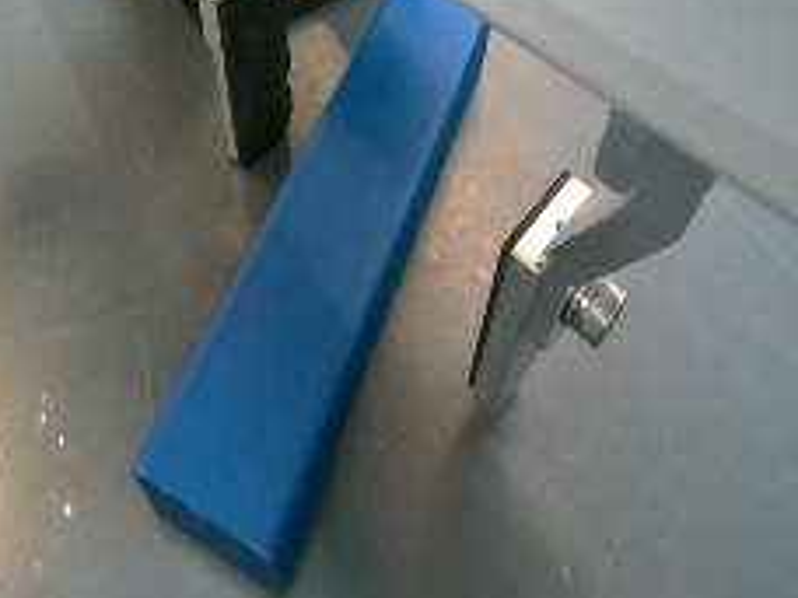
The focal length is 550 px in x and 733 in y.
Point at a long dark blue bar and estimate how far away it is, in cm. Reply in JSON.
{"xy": [239, 456], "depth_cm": 10.8}
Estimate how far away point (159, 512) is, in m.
0.12
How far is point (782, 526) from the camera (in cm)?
12.7
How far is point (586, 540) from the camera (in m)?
0.12
